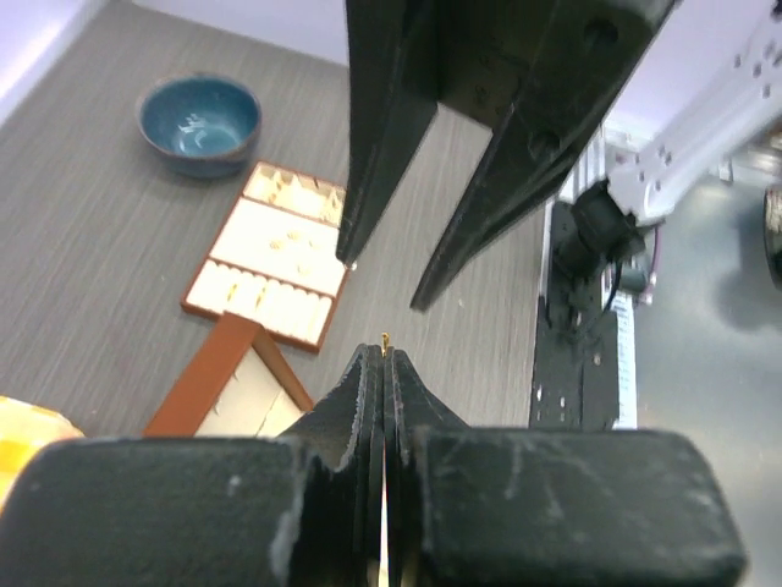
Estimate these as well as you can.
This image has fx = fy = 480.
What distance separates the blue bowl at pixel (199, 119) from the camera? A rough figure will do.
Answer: 61cm from the camera.
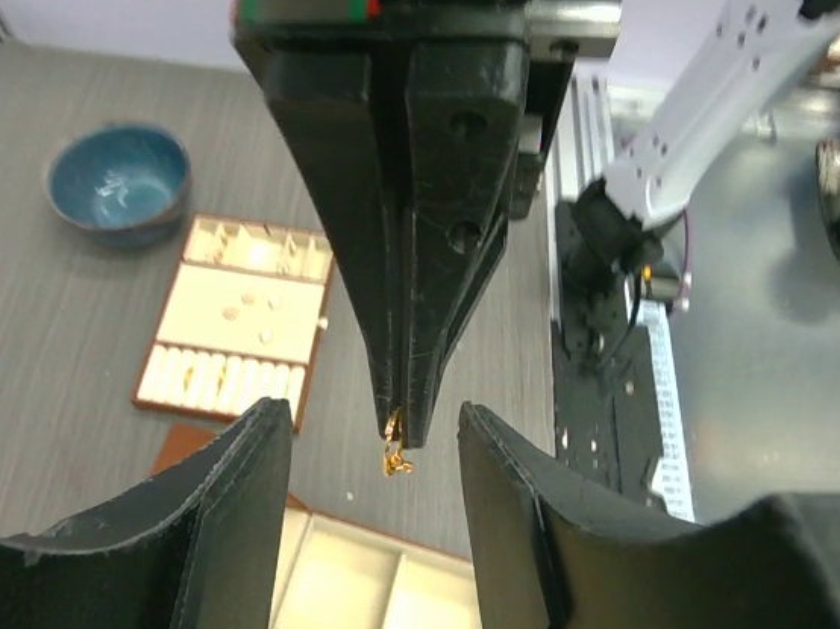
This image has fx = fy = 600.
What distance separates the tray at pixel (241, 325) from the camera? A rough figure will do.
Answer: 58cm from the camera.
